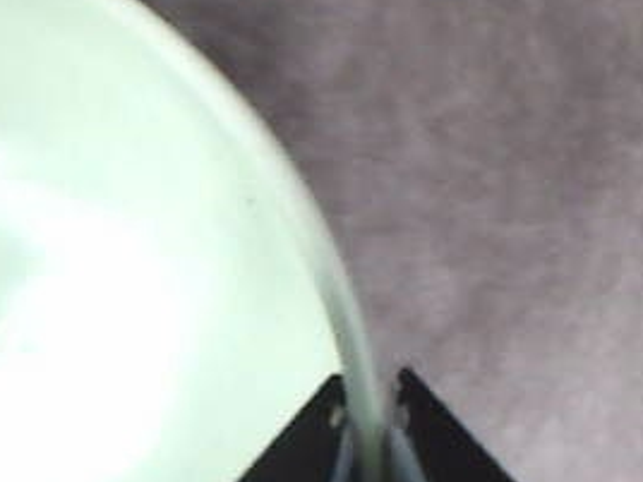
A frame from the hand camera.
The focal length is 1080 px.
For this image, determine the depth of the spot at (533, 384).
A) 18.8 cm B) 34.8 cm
A) 18.8 cm
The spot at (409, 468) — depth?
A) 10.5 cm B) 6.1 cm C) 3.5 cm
A) 10.5 cm
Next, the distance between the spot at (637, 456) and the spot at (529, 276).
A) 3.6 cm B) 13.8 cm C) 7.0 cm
A) 3.6 cm
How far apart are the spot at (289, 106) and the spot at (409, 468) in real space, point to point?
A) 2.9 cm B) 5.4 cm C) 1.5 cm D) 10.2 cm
D) 10.2 cm
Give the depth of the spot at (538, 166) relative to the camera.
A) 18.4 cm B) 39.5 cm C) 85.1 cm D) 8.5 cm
A) 18.4 cm
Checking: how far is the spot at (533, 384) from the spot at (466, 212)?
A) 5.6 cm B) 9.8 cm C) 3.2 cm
C) 3.2 cm
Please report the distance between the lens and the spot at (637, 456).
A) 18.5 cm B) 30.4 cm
A) 18.5 cm
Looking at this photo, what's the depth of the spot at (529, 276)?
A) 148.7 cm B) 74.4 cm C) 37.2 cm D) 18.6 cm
D) 18.6 cm
